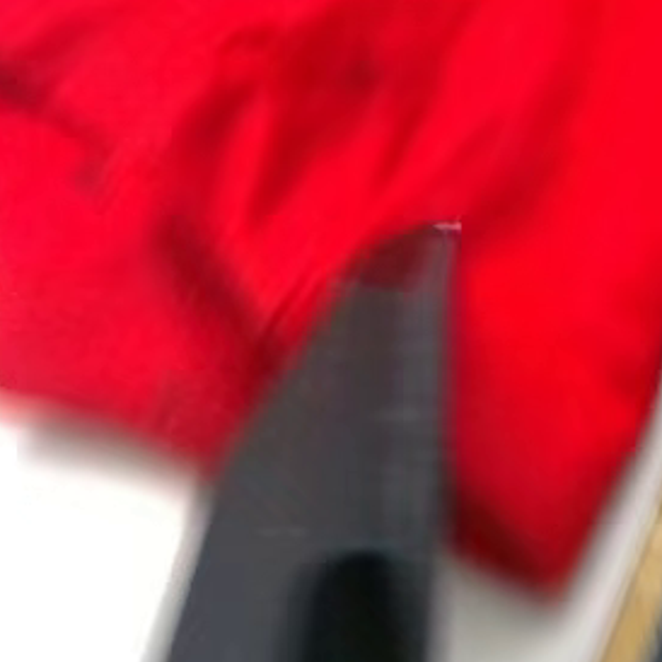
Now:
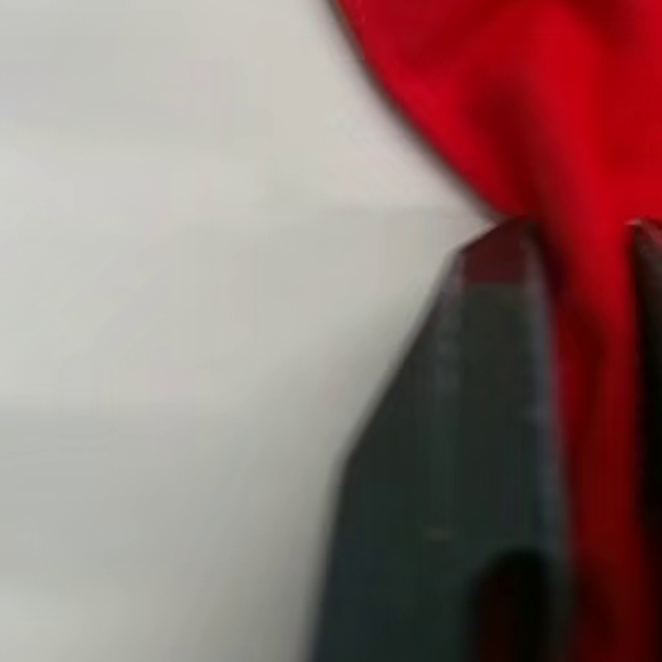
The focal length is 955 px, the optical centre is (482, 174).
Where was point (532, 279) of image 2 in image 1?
on the gripper
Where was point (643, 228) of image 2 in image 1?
on the gripper
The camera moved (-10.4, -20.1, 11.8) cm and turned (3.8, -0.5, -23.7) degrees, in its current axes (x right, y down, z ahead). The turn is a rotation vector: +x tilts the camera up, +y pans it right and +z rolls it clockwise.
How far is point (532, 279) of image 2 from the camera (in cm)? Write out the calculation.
Match in image 1: it moves with the camera, so can't triangulate
Depth by eye ≈ 7.1 cm
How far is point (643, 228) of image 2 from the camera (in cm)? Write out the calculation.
Match in image 1: it moves with the camera, so can't triangulate
Depth by eye ≈ 9.0 cm
